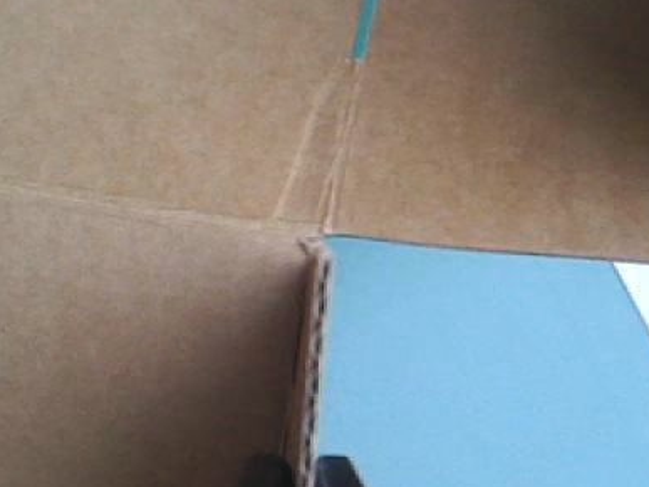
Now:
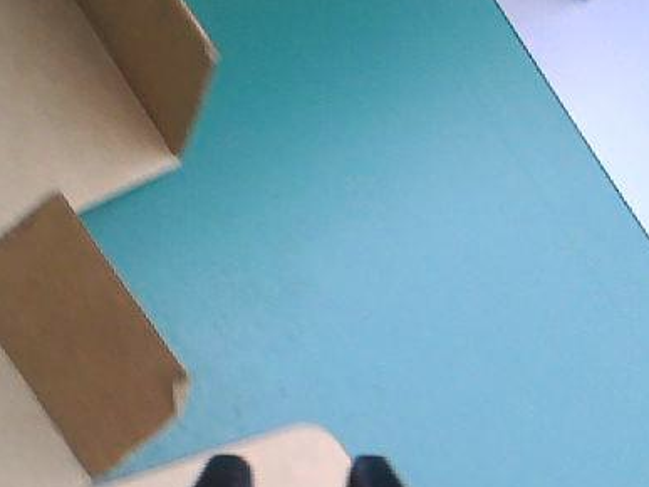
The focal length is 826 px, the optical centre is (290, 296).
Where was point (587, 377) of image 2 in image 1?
[508, 348]
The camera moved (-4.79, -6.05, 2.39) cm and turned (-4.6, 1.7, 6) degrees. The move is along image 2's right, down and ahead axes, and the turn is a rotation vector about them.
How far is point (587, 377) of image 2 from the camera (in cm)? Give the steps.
In image 1: (508, 348)
Lens distortion: small
With the camera's turn undone = (508, 348) rotated by (4.6, -1.7, -6) degrees = (483, 260)
Parallax in y = 260 - 377 = -117 px
Pixels from centre = 260 - 296 = -36 px
Depth = (focal length * move down - pixels from centre * move ahead) / parallax = (826 * (-6.05) - (-36) * 2.39) / (-117) = (-4997.3 - (-86.04)) / (-117) = -4911.26 / (-117) = 42.0 cm
